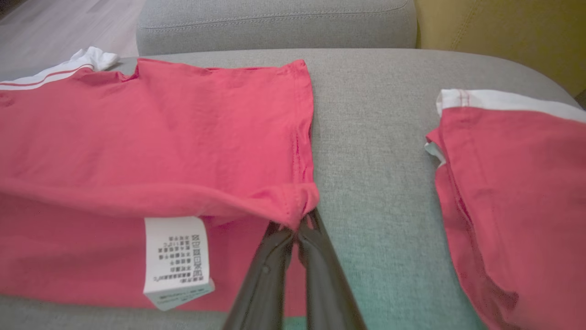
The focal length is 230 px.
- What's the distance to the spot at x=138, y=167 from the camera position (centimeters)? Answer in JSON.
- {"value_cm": 17.1}
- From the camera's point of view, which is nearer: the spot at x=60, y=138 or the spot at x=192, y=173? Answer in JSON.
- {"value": "spot at x=192, y=173"}
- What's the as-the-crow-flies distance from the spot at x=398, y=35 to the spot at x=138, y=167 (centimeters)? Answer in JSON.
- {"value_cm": 46.0}
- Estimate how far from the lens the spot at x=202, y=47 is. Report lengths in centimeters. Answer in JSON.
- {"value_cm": 40.9}
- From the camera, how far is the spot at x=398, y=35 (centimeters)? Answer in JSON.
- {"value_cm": 40.0}
